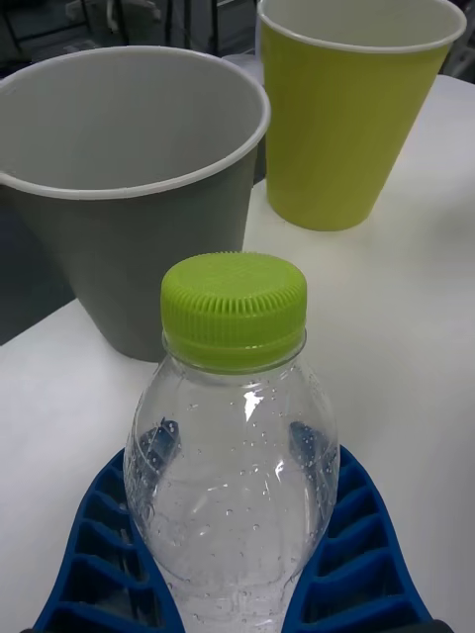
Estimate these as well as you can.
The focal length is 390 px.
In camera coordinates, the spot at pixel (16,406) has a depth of 38 centimetres.
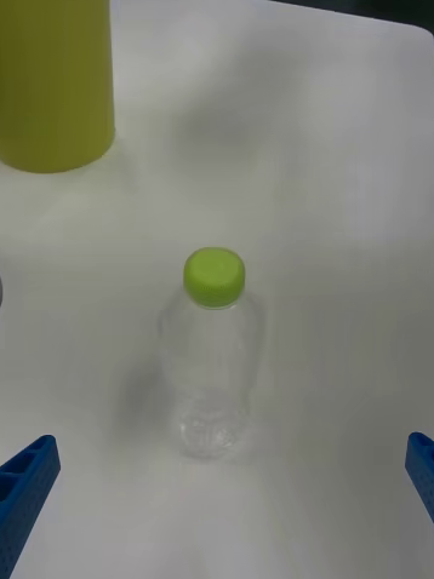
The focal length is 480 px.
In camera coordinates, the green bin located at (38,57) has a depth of 48 centimetres.
